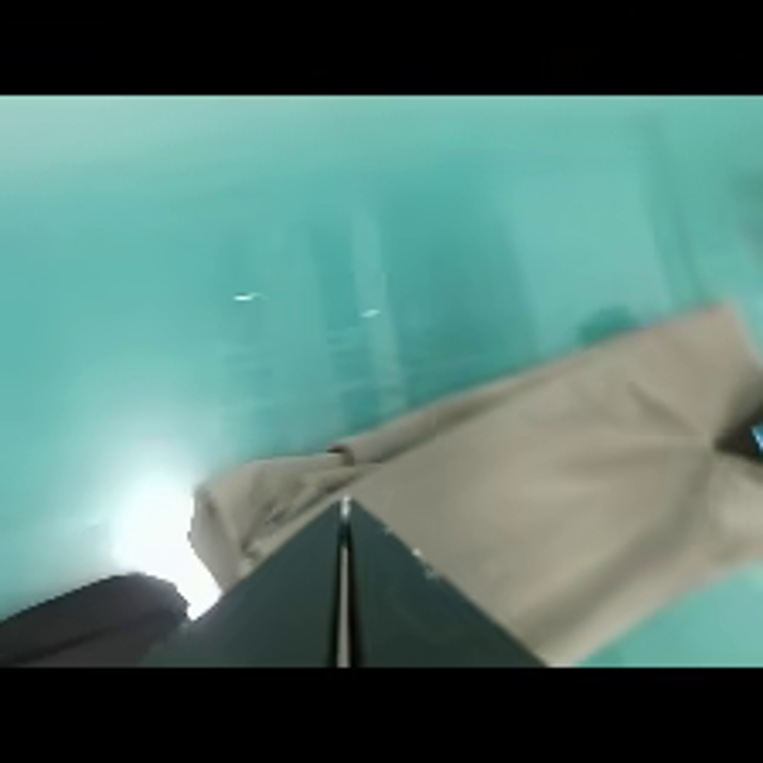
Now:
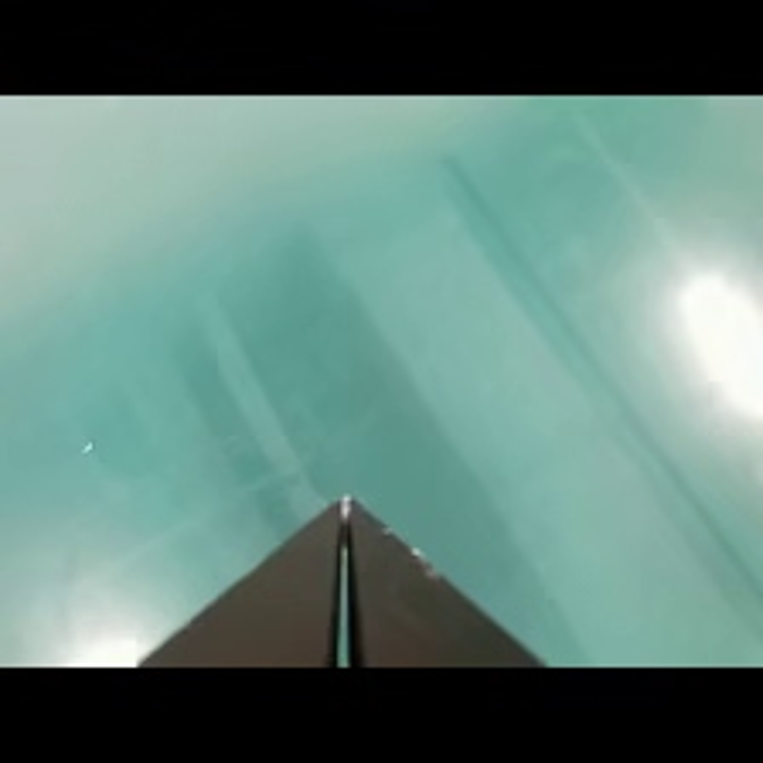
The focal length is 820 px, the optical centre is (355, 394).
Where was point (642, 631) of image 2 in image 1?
out of view
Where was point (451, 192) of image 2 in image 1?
out of view
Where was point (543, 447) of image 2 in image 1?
out of view
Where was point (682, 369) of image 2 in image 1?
out of view
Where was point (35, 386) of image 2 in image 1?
[328, 242]
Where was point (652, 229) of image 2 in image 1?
out of view
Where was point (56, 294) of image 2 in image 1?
[367, 157]
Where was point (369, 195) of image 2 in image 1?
[705, 143]
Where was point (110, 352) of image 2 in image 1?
[407, 230]
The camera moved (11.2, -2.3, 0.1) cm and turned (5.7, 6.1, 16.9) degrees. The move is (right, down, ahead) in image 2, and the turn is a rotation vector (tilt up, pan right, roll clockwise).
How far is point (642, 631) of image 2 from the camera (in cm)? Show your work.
In image 1: out of view, so can't triangulate
Depth ≈ 47.5 cm
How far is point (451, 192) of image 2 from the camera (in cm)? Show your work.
In image 1: out of view, so can't triangulate
Depth ≈ 57.5 cm
